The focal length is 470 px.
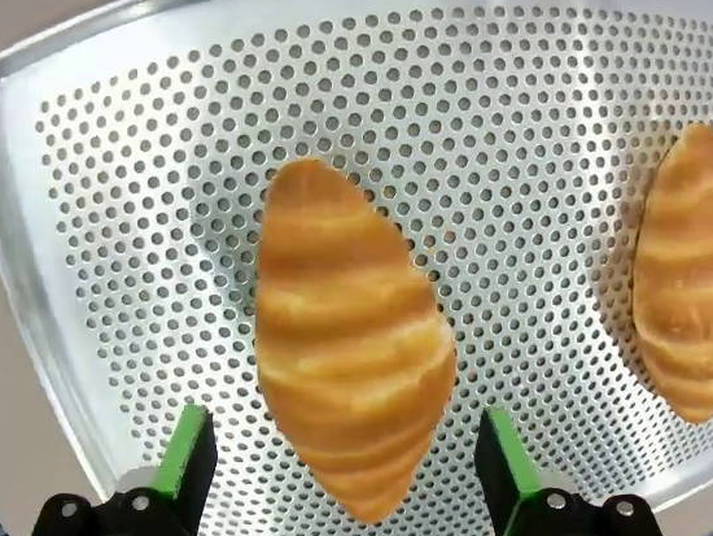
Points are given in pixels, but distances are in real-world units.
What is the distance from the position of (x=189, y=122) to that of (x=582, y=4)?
0.526ft

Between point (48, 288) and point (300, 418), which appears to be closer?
point (300, 418)

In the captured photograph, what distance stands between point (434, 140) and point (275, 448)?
0.476ft

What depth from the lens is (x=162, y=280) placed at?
0.563 ft

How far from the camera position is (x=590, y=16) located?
0.157 metres

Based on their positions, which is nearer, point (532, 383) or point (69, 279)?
point (69, 279)

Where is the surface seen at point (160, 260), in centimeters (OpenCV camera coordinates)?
(-7.5, -0.3, 17.0)

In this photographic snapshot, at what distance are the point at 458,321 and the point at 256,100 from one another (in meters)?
0.115

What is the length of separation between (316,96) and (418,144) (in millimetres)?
40

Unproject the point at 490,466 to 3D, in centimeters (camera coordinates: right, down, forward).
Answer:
(3.7, 5.3, 11.6)

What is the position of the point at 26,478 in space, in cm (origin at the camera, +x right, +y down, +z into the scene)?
(-18.3, 11.5, 19.6)

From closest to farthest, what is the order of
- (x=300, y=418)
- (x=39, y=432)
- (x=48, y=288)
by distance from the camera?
(x=300, y=418), (x=48, y=288), (x=39, y=432)

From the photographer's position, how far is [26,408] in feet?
0.606

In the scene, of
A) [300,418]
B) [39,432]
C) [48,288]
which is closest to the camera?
[300,418]

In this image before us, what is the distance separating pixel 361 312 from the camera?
0.455 feet

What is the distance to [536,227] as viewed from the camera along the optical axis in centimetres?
17.8

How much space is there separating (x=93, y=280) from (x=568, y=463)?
242mm

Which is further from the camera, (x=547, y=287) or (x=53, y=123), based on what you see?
(x=547, y=287)

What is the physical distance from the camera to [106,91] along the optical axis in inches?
5.90

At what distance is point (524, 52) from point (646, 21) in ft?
0.225

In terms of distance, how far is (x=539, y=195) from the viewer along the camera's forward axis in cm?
17.5

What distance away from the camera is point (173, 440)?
108 mm

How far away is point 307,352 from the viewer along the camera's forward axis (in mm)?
139
